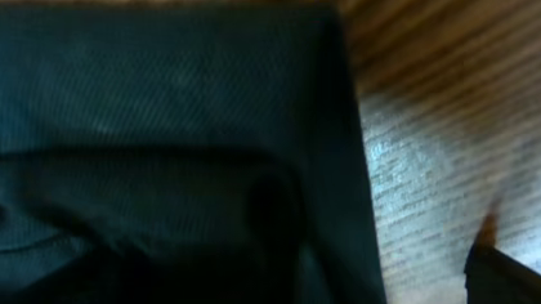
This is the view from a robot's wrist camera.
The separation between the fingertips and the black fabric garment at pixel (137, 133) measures 2 in.
